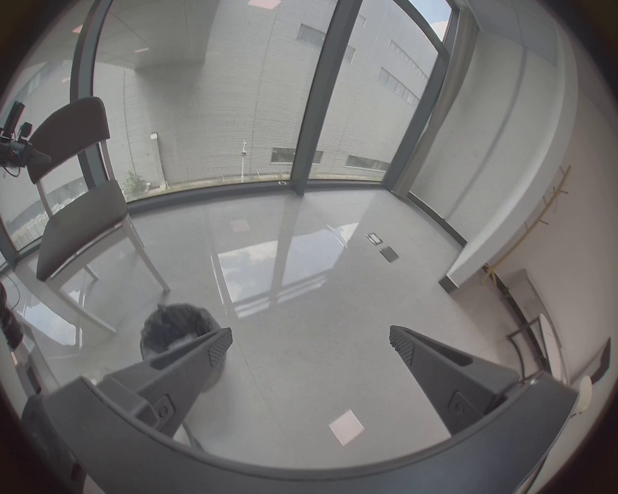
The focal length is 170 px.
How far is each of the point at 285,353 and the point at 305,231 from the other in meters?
0.74

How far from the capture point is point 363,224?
135.1 cm

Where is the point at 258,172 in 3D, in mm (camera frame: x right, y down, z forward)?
(-408, -599, 1244)

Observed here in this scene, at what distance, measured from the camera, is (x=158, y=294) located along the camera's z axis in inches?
22.60

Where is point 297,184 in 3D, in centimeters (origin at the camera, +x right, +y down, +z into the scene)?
(-9.8, -53.1, 137.0)

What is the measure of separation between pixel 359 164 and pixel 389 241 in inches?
38.87

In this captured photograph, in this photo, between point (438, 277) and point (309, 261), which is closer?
point (309, 261)

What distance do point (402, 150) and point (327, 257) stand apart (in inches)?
74.91

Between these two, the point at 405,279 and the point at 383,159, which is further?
the point at 383,159

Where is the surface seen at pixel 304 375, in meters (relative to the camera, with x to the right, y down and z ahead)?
(-0.016, 0.487, 0.534)

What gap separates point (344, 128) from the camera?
1.29 metres

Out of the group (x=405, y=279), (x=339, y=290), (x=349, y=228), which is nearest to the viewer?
(x=339, y=290)

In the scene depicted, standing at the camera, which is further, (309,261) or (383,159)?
(383,159)

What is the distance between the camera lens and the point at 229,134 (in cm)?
92.2

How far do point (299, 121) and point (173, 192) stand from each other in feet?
3.52

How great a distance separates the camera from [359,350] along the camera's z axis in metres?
0.65

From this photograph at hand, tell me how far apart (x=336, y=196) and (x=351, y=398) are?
1534 millimetres

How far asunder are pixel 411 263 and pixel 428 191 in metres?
1.44

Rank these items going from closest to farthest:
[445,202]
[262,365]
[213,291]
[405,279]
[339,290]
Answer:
[262,365] → [213,291] → [339,290] → [405,279] → [445,202]

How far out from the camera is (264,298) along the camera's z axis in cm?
72.2

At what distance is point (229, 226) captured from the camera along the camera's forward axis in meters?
0.97

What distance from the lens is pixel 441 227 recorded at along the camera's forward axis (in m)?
1.90

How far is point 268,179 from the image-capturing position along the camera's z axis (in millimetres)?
1339
